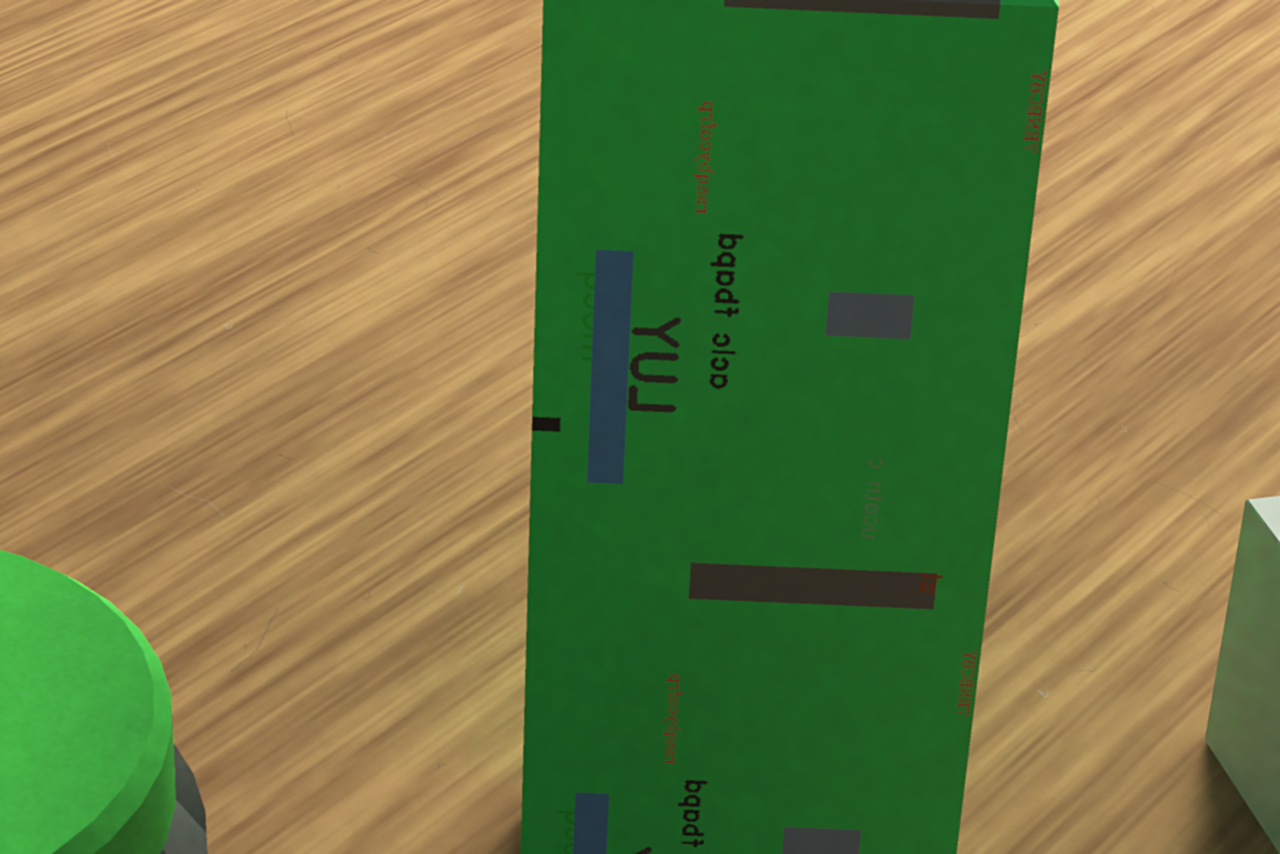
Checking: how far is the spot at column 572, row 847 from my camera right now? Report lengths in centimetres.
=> 49.0
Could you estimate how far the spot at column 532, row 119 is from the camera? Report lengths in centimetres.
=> 81.3
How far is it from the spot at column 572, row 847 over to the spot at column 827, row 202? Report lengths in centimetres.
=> 11.9
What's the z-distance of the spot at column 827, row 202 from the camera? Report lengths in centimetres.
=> 42.9
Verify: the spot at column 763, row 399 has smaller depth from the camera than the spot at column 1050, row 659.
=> yes
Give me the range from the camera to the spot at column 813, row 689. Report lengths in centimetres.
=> 47.3
